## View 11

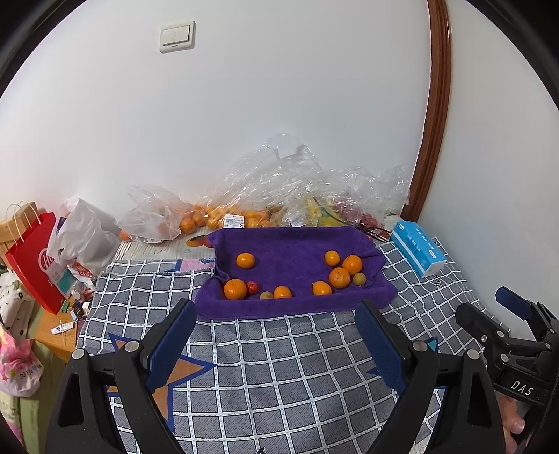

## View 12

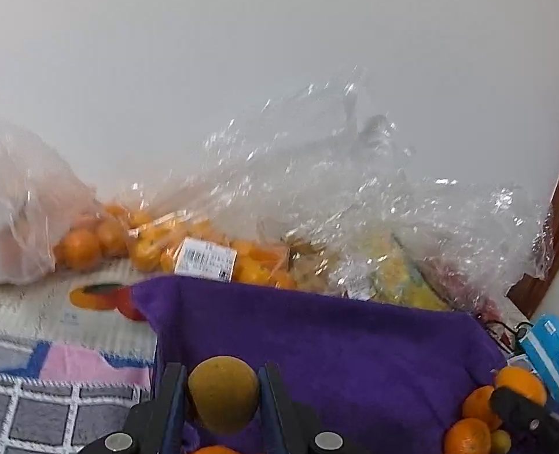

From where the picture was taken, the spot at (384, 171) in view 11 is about 62.6 centimetres away.
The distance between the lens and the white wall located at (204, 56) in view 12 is 34.1 centimetres.
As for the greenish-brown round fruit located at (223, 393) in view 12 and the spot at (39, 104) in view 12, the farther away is the spot at (39, 104) in view 12.
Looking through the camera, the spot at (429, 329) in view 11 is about 31.9 centimetres away.
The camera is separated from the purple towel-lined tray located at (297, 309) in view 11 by 35.5 centimetres.
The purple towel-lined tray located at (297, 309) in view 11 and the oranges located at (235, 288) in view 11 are 11.3 centimetres apart.
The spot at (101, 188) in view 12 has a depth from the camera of 36.7 centimetres.
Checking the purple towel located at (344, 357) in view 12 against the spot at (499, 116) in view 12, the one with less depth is the purple towel located at (344, 357) in view 12.
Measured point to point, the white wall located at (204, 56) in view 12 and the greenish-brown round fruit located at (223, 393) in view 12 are 34.1 centimetres apart.
